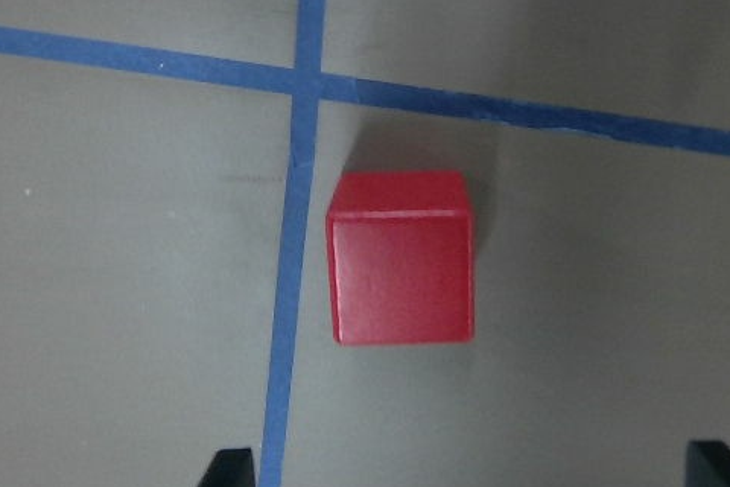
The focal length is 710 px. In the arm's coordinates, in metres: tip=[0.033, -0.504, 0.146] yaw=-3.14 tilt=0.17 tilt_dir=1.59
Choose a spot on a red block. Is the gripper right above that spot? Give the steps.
Red block: at (397, 225)
Where the gripper would land: (447, 308)
Error right in the image: about -0.016 m
Error up in the image: about 0.029 m
Image right, in the arm's axes = (cos(yaw), sin(yaw)) = (cos(-3.14), sin(-3.14)) = (-1.000, -0.002)
Image up, in the arm's axes = (-sin(yaw), cos(yaw)) = (0.002, -1.000)
Move = error right * image right + error up * image up = -0.016 * (-1.000, -0.002) + 0.029 * (0.002, -1.000) = (0.016, -0.029) m
New position = tip + move = (0.033, -0.504) + (0.016, -0.029) = (0.049, -0.533) m
Distance to move = sqrt(0.016^2 + (-0.029)^2) = 0.033 m
Lined up (within 0.02 m)? 0.033 >= 0.02, so no
